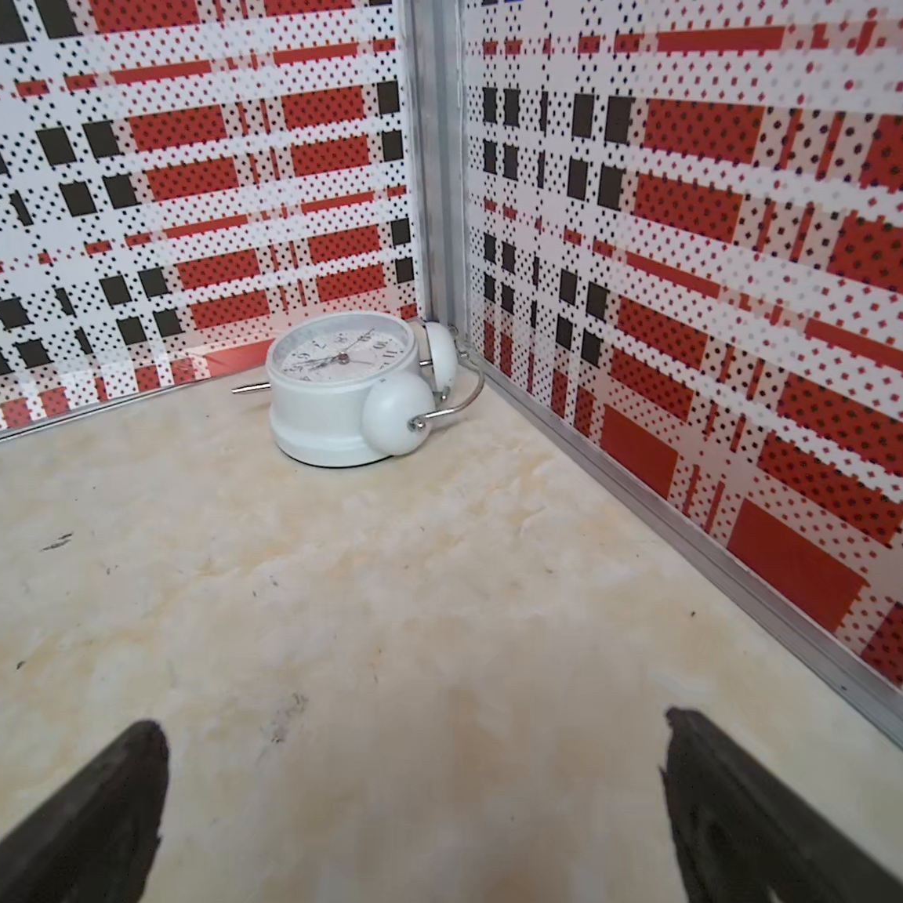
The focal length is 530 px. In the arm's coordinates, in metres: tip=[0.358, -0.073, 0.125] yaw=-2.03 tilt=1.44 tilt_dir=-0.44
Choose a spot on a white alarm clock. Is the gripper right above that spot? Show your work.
White alarm clock: pixel (354, 409)
Where the gripper would land: below the picture
Error right in the picture ≈ -0.042 m
Error up in the picture ≈ 0.238 m
Picture right, in the arm's axes = (cos(yaw), sin(yaw)) = (cos(-2.03), sin(-2.03)) = (-0.443, -0.896)
Picture up, in the arm's axes = (-sin(yaw), cos(yaw)) = (0.896, -0.443)
Move = error right · picture right + error up · picture up = -0.042 · (-0.443, -0.896) + 0.238 · (0.896, -0.443) = (0.232, -0.068) m
New position = tip + move = (0.358, -0.073) + (0.232, -0.068) = (0.590, -0.141) m
Length of the move = √(0.232² + (-0.068)²) = 0.242 m
Lined up (within 0.02 m)? 0.242 ≥ 0.02, so no
